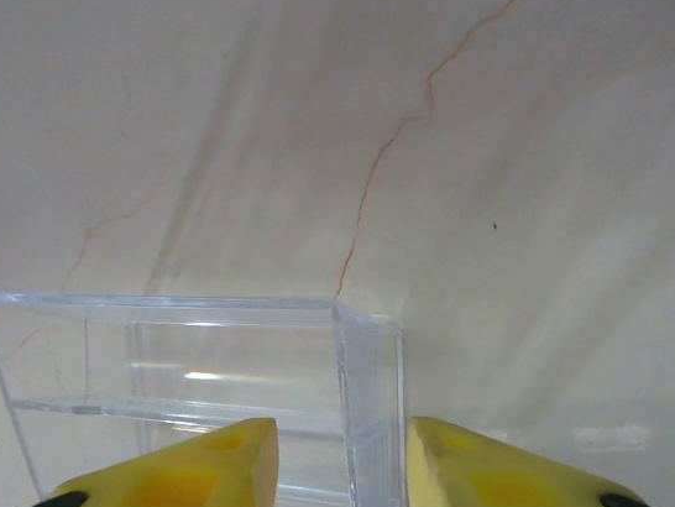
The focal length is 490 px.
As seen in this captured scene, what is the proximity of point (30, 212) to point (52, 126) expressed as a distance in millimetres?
37

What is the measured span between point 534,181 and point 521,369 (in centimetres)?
5.8

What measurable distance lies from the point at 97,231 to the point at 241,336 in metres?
0.07

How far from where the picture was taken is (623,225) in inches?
5.45

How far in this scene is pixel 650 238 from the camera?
0.14 meters

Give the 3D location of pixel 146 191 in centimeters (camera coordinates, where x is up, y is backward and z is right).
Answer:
(2.3, -18.1, -7.1)

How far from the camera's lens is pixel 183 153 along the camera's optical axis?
0.17m

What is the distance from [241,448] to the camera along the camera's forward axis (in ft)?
0.25

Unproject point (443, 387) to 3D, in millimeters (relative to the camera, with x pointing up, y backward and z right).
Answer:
(-44, -158, 35)

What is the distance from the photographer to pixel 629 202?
13.7 cm

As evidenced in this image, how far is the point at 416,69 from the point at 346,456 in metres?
0.13

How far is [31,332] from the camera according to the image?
0.673 feet

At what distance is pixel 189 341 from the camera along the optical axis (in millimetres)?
183

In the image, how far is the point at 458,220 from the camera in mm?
151

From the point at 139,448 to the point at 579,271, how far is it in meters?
0.18

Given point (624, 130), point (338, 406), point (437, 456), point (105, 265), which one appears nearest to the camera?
point (437, 456)

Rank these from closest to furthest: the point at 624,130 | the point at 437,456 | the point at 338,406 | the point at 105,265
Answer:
the point at 437,456 → the point at 624,130 → the point at 338,406 → the point at 105,265

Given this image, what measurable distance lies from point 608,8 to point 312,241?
109mm

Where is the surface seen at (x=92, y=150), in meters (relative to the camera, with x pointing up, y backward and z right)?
(0.040, -0.187, -0.094)

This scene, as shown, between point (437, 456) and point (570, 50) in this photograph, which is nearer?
point (437, 456)

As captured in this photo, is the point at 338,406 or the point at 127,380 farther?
the point at 127,380

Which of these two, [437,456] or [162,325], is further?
[162,325]

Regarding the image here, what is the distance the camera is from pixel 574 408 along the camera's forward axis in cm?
14.7
